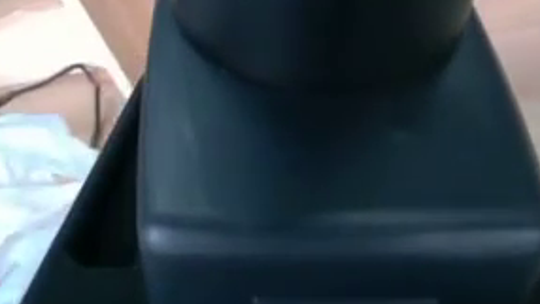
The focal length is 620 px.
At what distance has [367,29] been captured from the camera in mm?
61

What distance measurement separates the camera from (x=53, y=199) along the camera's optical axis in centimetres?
43.5

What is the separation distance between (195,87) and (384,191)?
0.022 m

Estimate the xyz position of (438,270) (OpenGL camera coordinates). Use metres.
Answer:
(0.016, -0.011, -0.061)

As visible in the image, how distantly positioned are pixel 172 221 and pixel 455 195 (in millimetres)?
27

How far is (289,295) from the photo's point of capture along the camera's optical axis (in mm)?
62

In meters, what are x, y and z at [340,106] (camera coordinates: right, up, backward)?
(0.007, 0.005, -0.065)

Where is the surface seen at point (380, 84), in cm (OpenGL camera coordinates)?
(1.2, 0.7, -6.6)

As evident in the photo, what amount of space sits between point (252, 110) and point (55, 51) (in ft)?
2.427

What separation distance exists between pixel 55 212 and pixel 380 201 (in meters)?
0.394

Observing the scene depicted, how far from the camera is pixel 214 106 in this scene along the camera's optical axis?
64mm

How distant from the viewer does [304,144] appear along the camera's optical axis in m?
0.062

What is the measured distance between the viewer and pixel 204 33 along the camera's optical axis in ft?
0.214

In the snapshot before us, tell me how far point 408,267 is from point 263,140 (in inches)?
0.72

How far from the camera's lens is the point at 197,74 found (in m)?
0.067

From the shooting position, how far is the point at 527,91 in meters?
0.378

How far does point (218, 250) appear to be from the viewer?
58mm
